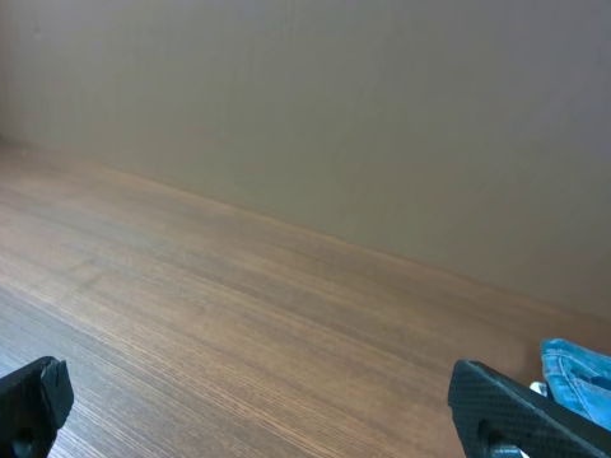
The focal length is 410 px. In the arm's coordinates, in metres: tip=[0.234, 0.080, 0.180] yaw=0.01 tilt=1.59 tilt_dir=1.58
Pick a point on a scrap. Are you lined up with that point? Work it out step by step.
Scrap: pixel (603, 381)
Going straight down, the gripper lands: below the picture
Gap right in the picture ~ 0.320 m
Gap up in the picture ~ 0.202 m
Picture right, in the arm's axes = (cos(yaw), sin(yaw)) = (cos(0.01), sin(0.01)) = (1.000, 0.010)
Picture up, in the arm's axes = (-sin(yaw), cos(yaw)) = (-0.010, 1.000)
Move = gap right * picture right + gap up * picture up = 0.320 * (1.000, 0.010) + 0.202 * (-0.010, 1.000) = (0.318, 0.205) m
Goal = tip + move = (0.234, 0.080) + (0.318, 0.205) = (0.552, 0.285) m
Distance to move = sqrt(0.318**2 + 0.205**2) = 0.378 m
Lined up (within 0.02 m)? 0.378 >= 0.02, so no
